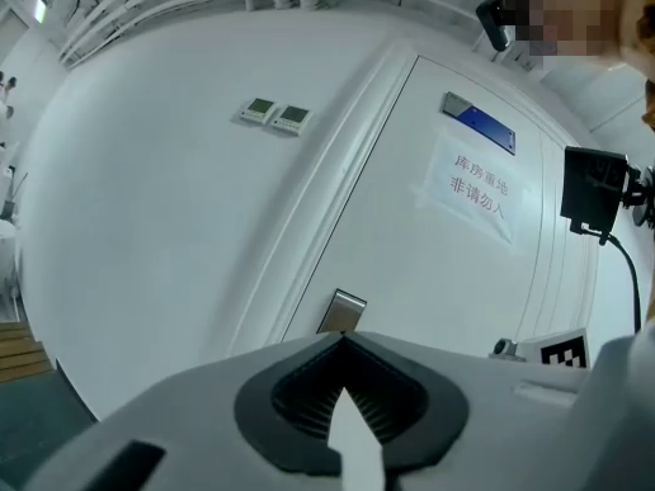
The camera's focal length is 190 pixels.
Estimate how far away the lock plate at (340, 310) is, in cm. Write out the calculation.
Real span ≈ 7.4 cm
Edges: (326, 309), (357, 324)
Apparent span = √((357 - 326)² + (324 - 309)²) = 34 px
Depth = focal length · real span / apparent span = 190 · 7.4 / 34 = 41.4 cm
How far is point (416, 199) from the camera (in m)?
0.44
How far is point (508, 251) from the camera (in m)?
0.42
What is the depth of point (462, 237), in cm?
42.2
